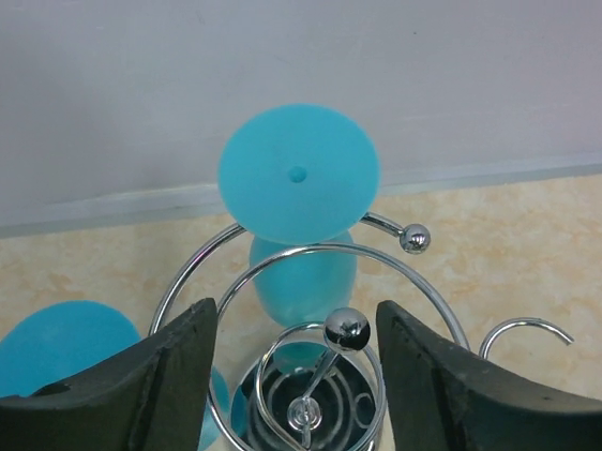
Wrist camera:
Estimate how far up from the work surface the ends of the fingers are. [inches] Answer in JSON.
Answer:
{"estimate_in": 11.0}
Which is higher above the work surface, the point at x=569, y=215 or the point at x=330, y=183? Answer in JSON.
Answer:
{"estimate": "point at x=330, y=183"}
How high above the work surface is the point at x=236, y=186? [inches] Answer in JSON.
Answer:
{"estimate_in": 10.3}
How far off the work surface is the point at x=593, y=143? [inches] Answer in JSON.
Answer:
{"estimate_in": 0.8}
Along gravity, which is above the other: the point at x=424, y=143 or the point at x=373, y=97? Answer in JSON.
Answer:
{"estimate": "point at x=373, y=97"}
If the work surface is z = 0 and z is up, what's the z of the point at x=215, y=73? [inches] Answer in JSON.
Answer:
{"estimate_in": 6.4}
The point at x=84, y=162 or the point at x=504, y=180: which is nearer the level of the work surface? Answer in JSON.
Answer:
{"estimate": "point at x=504, y=180"}
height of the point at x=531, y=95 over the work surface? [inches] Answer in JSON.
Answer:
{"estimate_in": 4.2}
